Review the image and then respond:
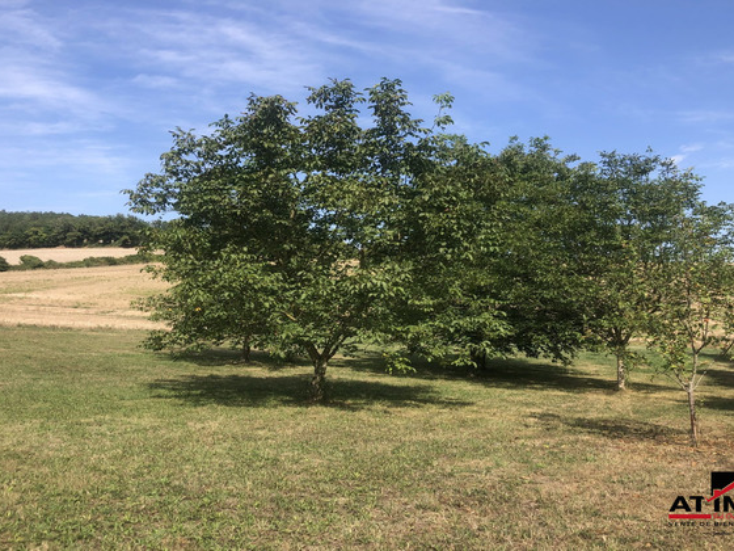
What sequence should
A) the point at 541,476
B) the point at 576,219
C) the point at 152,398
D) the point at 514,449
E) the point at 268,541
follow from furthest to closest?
1. the point at 576,219
2. the point at 152,398
3. the point at 514,449
4. the point at 541,476
5. the point at 268,541

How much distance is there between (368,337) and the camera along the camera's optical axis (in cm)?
1517

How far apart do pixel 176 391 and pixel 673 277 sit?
15152mm

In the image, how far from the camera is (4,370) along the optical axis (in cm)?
2137

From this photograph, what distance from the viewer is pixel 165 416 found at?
14470 mm

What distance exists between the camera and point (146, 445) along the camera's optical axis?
1124cm

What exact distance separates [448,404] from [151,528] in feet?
42.1

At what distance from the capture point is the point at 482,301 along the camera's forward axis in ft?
67.6

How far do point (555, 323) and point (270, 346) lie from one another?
1359 cm

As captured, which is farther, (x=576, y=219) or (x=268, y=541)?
(x=576, y=219)

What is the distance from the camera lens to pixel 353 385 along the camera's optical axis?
22.8 m

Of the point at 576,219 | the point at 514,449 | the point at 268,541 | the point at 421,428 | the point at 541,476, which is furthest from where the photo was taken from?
the point at 576,219

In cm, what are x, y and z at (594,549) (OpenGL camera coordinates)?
(265, -321, -684)

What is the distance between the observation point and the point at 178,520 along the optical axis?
24.0ft

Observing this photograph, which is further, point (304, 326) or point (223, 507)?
point (304, 326)

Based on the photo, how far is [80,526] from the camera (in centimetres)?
702

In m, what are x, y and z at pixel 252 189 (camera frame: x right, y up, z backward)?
(-3.14, 2.34, -15.23)

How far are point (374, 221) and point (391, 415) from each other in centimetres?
547

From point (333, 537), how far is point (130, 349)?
95.2 feet

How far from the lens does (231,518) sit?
743 cm

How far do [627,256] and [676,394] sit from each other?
9.43m

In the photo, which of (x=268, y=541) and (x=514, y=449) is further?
(x=514, y=449)

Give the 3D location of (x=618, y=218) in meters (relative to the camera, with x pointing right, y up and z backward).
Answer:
(11.54, 2.64, -26.99)
